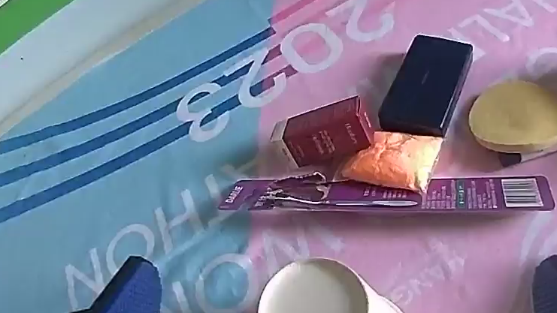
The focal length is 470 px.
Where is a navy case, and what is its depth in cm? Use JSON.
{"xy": [426, 85], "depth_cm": 34.5}
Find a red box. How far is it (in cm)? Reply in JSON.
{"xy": [323, 130], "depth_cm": 31.9}
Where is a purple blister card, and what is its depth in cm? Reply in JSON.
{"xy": [391, 196], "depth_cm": 30.5}
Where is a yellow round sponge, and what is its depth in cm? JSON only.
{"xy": [520, 115], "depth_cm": 31.8}
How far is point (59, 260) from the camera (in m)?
0.35
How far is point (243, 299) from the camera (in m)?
0.30
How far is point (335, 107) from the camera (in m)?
0.33
